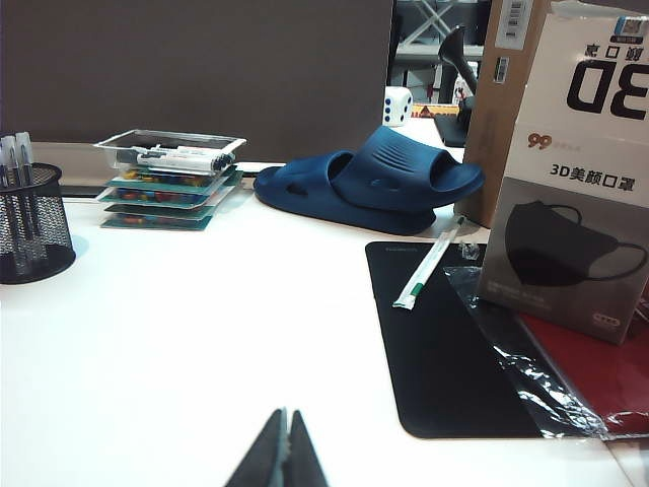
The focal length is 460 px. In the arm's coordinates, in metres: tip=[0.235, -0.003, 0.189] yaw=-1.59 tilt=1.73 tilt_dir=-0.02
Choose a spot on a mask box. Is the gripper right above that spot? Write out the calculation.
Mask box: pixel (574, 183)
Going straight down, the gripper lands: below the image
Gap right in the image ~ 0.195 m
Gap up in the image ~ 0.280 m
Image right, in the arm's axes = (cos(yaw), sin(yaw)) = (cos(-1.59), sin(-1.59)) = (-0.019, -1.000)
Image up, in the arm's axes = (-sin(yaw), cos(yaw)) = (1.000, -0.019)
Move = gap right * image right + gap up * image up = 0.195 * (-0.019, -1.000) + 0.280 * (1.000, -0.019) = (0.276, -0.200) m
Target = tip + move = (0.235, -0.003) + (0.276, -0.200) = (0.511, -0.203) m
Distance to move = sqrt(0.276**2 + (-0.200)**2) = 0.341 m
Lined up (within 0.02 m)? 0.341 >= 0.02, so no
